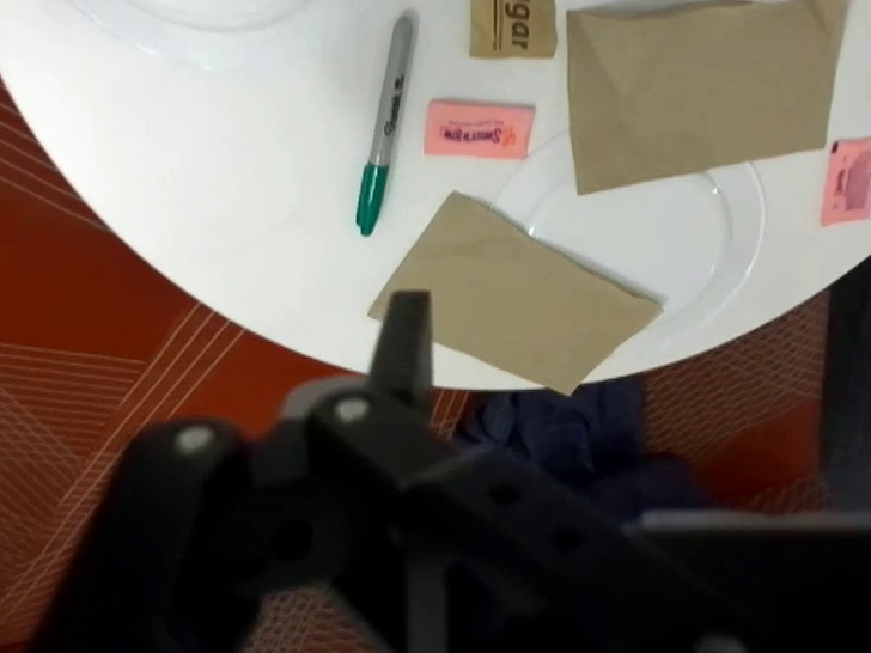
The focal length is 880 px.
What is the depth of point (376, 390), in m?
0.12
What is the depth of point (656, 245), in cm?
56.7
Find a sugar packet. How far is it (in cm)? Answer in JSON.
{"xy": [512, 0], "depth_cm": 47.0}
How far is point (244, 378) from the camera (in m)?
0.89
